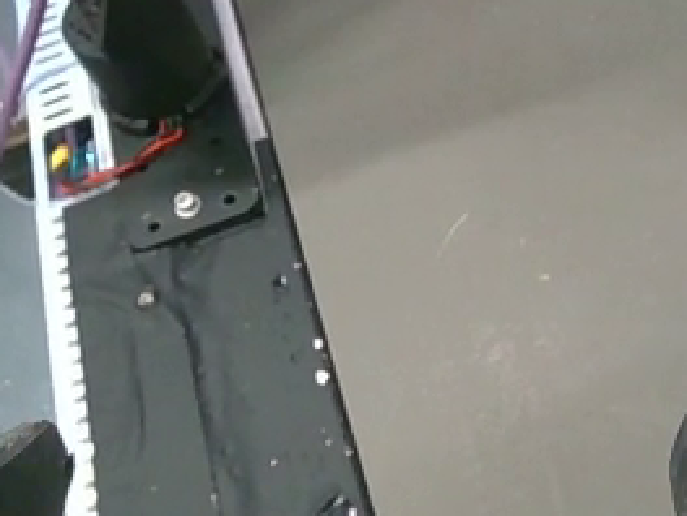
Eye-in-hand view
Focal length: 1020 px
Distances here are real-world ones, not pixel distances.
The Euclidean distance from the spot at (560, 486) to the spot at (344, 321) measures 125 mm.
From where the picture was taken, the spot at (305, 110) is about 539 mm away.
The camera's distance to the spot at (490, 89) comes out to 515 mm.
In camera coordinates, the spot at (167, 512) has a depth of 434 mm.
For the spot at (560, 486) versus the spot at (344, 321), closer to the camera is the spot at (560, 486).
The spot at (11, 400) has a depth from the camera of 487 mm.
